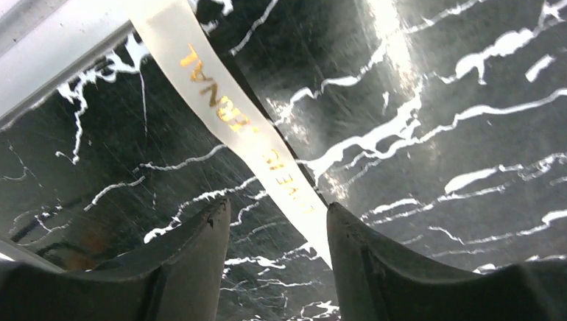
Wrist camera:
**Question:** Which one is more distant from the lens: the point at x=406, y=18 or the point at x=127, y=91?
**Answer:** point at x=127, y=91

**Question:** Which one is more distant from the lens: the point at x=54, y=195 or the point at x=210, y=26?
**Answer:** point at x=54, y=195

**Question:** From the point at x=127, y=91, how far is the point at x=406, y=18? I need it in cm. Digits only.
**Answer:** 12.2

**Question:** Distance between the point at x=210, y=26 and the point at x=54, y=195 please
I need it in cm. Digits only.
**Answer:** 14.4

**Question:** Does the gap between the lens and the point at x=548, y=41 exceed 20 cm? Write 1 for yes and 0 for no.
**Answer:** 0

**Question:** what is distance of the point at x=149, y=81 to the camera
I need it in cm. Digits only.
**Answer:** 14.1

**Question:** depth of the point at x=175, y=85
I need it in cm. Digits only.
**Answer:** 14.2

